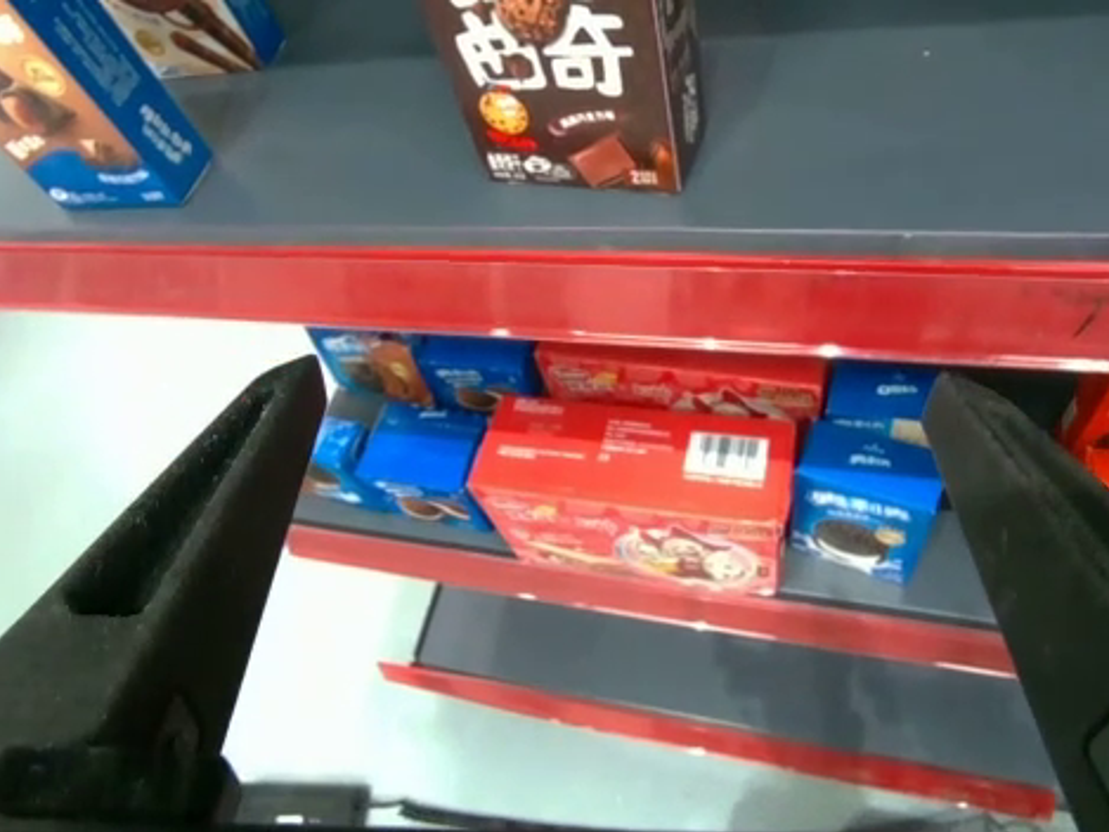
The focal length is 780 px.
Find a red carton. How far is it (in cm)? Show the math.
Position in the image: (627, 492)
Opposite edges: (471, 476), (789, 509)
Apparent span = √((789 - 471)² + (509 - 476)²) = 320 px
Real span ≈ 23.9 cm
Distance from the camera = focal length · real span / apparent span = 780 · 23.9 / 320 = 58.3 cm
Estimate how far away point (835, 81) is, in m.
0.333
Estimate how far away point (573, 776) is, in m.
1.123
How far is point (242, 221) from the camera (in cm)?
37.6
